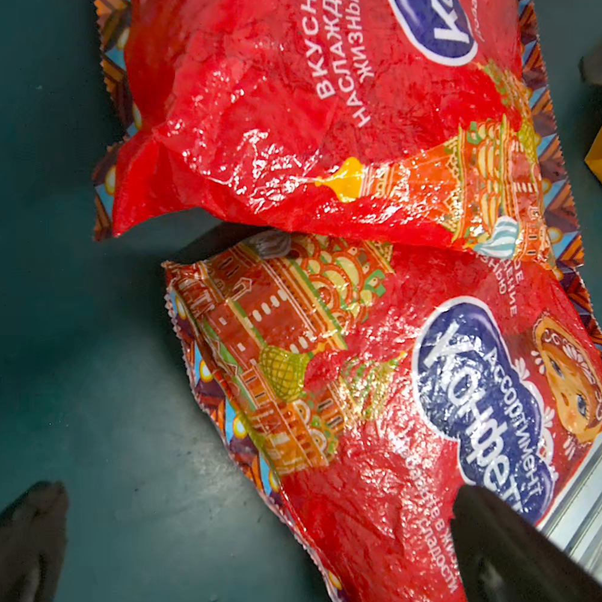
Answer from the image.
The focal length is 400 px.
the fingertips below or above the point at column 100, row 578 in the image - Above
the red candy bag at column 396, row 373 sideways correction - Right 56mm
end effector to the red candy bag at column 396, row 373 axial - 70mm
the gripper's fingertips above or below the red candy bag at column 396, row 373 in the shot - Below
